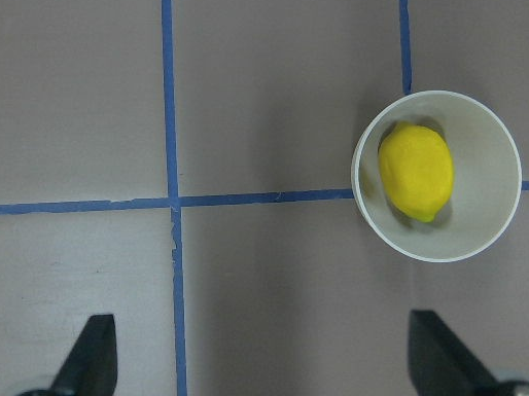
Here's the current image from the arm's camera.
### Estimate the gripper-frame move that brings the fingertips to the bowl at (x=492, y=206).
Right 23.5 cm, down 2.5 cm, forward 28.1 cm

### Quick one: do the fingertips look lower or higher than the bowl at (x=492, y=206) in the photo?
Lower

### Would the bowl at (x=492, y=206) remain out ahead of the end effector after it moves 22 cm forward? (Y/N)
Y

